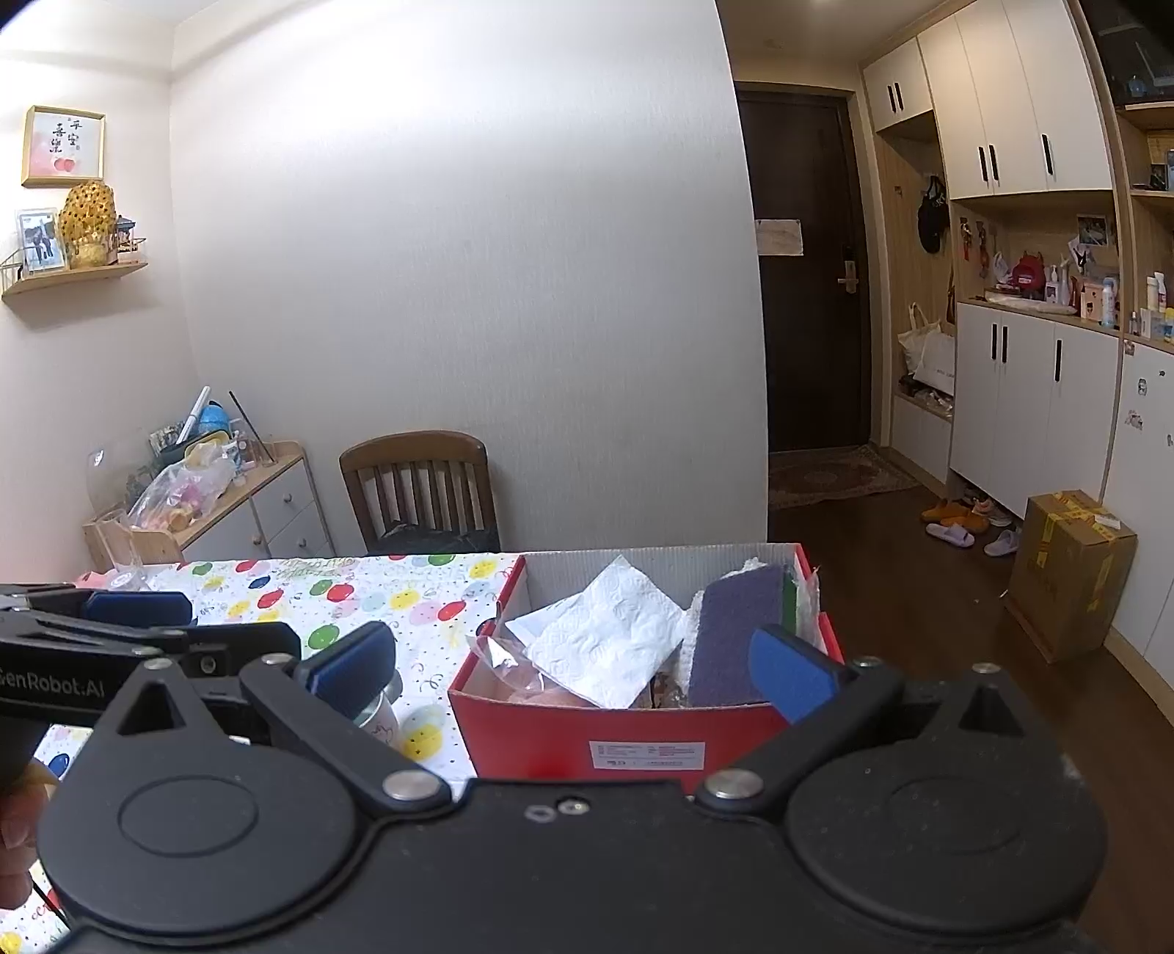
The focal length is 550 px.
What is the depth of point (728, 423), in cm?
136.7
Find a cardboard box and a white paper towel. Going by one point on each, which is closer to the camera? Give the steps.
Cardboard box: at (511, 740), depth ≈ 36.5 cm
White paper towel: at (613, 634), depth ≈ 40.7 cm
Depths: 36.5 < 40.7
Answer: cardboard box
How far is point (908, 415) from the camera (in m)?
2.510
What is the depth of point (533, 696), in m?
0.390
